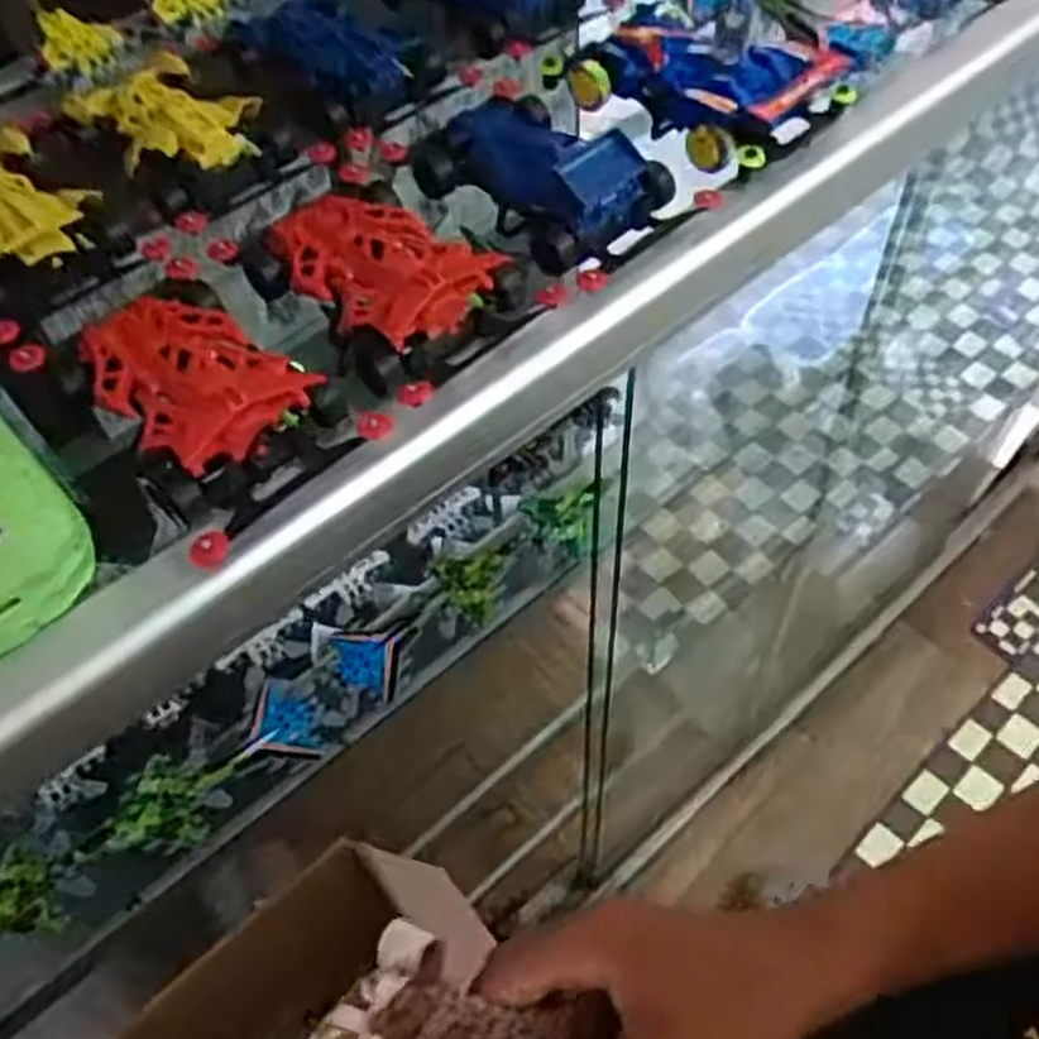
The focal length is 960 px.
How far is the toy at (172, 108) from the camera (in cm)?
47.5
